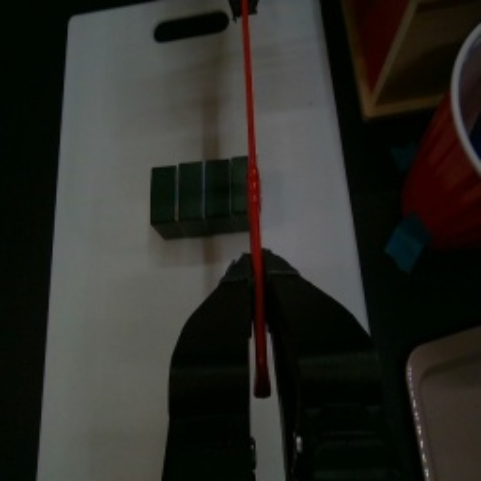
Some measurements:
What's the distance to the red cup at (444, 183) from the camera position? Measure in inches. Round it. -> 7
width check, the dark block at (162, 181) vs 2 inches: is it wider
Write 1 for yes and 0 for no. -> 0
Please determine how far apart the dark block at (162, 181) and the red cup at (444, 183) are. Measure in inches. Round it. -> 8
